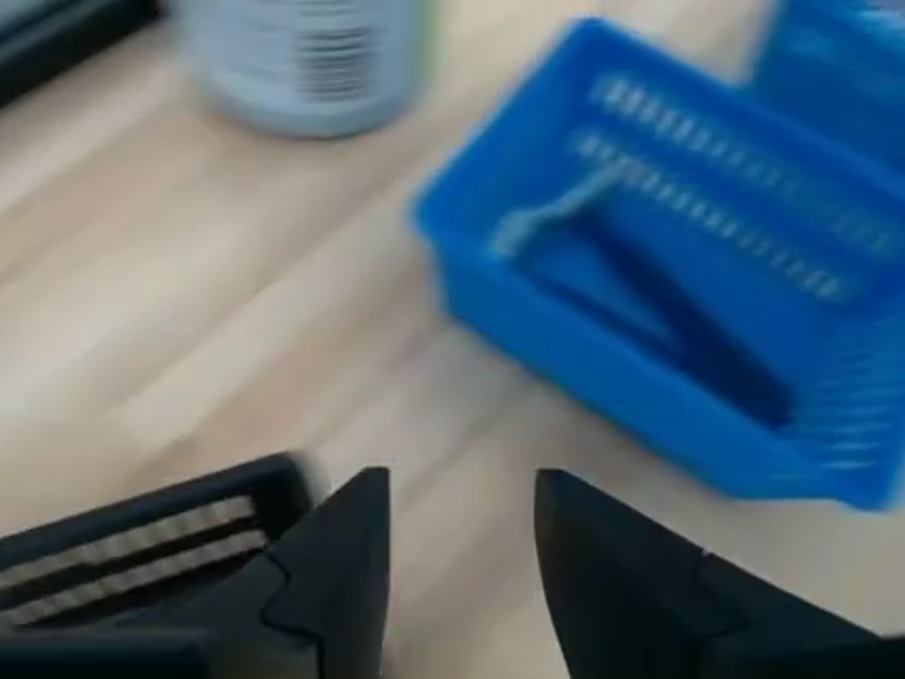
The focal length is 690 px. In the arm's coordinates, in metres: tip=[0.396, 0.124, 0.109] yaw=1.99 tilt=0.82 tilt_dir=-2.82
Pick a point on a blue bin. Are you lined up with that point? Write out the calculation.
Blue bin: pixel (716, 277)
Spot straight below the gripper: (401, 613)
Offset right in the picture ≈ 0.122 m
Offset up in the picture ≈ 0.124 m
Picture right, in the arm's axes = (cos(yaw), sin(yaw)) = (cos(1.99), sin(1.99)) = (-0.407, 0.913)
Picture up, in the arm's axes = (-sin(yaw), cos(yaw)) = (-0.913, -0.407)
Move = offset right · picture right + offset up · picture up = 0.122 · (-0.407, 0.913) + 0.124 · (-0.913, -0.407) = (-0.163, 0.061) m
Target = tip + move = (0.396, 0.124) + (-0.163, 0.061) = (0.233, 0.185) m
Length of the move = √((-0.163)² + 0.061²) = 0.174 m
Lined up (within 0.02 m)? 0.174 ≥ 0.02, so no
